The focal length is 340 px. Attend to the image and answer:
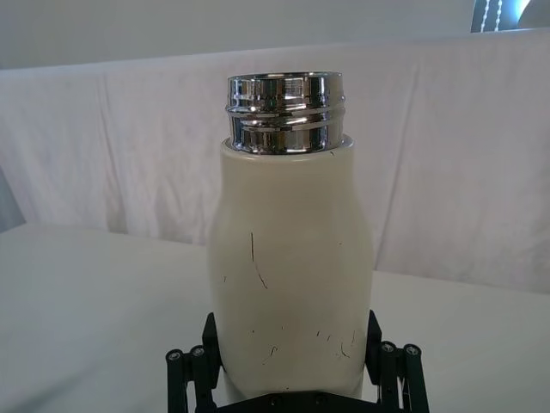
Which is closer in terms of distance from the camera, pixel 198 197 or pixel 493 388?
pixel 493 388

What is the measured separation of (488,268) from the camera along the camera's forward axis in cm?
49.0

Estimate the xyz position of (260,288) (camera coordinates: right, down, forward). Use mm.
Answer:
(-6, 28, 122)

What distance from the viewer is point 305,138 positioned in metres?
0.11

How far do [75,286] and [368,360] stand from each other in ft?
1.53

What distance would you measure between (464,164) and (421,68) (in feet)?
0.46

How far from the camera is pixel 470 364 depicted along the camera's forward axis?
32.7 centimetres

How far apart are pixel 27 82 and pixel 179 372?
0.77 metres

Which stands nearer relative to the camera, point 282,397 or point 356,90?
point 282,397

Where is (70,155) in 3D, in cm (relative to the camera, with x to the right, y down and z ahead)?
(-43.1, -11.7, 69.3)

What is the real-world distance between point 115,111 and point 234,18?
1.044 ft

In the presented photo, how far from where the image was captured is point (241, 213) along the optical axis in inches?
4.63

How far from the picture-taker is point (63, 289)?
476 millimetres

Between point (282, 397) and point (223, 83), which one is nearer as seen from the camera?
point (282, 397)

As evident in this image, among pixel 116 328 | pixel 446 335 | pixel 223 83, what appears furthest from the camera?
pixel 223 83

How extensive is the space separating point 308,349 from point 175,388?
5.7 centimetres

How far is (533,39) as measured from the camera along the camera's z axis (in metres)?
0.39

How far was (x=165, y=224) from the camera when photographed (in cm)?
67.9

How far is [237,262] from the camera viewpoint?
12.3 cm

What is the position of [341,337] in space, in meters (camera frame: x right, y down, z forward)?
(0.025, 0.050, 0.135)

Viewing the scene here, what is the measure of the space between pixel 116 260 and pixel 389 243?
0.44 meters

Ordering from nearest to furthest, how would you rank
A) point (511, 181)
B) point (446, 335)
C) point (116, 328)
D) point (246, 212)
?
1. point (246, 212)
2. point (446, 335)
3. point (116, 328)
4. point (511, 181)

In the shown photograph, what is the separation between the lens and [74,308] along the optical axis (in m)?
0.43
